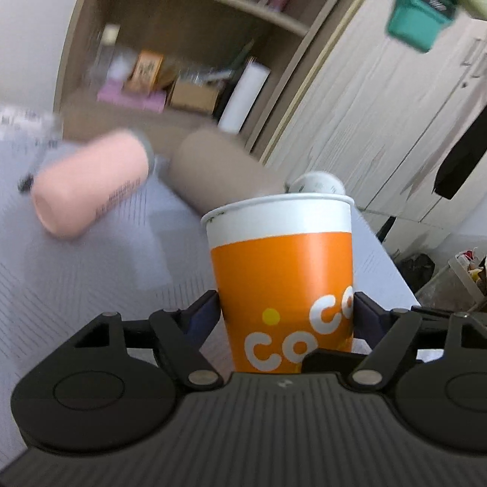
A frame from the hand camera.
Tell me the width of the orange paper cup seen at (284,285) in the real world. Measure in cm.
That'd be about 6.6 cm.
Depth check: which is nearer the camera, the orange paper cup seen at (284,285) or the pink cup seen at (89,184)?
The orange paper cup, I think.
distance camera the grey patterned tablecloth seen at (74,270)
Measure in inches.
Looks like 6.4 in.
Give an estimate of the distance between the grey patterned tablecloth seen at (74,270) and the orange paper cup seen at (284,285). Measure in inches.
6.4 in or so.
